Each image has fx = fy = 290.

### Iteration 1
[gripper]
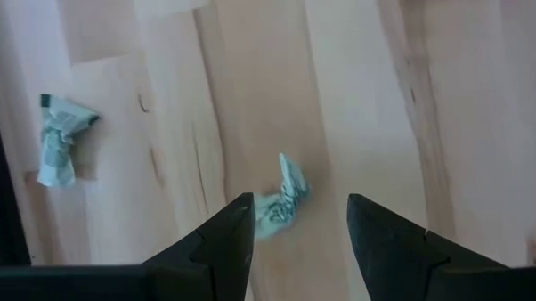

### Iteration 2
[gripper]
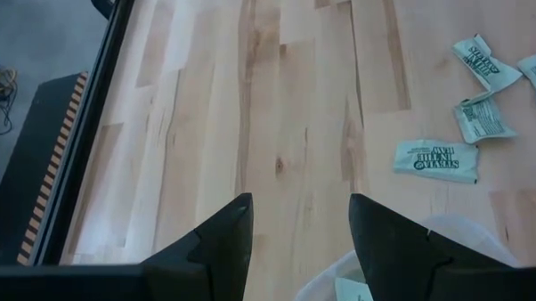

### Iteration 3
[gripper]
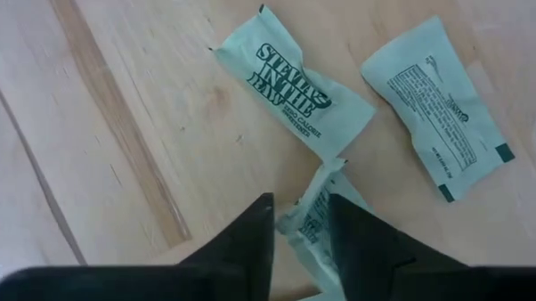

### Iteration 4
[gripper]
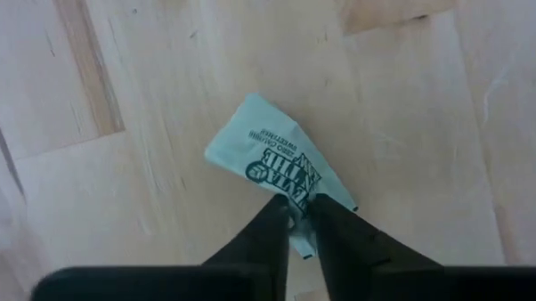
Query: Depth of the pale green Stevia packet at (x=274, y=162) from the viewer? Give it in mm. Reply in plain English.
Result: 95 millimetres.
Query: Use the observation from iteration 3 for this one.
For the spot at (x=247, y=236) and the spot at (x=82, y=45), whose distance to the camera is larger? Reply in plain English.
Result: I'd go with the spot at (x=82, y=45).
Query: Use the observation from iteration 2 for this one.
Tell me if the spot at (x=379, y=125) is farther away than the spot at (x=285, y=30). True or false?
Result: false
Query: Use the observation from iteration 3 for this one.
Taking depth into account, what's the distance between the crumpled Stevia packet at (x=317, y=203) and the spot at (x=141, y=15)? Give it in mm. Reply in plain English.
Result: It's about 101 millimetres.
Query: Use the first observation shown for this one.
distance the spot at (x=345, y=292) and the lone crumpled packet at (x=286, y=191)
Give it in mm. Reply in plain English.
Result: roughly 66 millimetres
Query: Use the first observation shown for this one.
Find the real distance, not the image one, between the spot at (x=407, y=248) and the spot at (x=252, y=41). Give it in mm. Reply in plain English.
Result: Roughly 120 millimetres in a straight line.
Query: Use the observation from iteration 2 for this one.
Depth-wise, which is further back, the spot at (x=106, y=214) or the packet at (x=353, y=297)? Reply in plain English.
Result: the spot at (x=106, y=214)
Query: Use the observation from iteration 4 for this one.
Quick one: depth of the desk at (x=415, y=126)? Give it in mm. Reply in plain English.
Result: Somewhere near 107 millimetres.
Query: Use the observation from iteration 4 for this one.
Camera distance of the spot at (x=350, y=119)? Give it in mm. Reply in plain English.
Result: It's about 107 millimetres away.
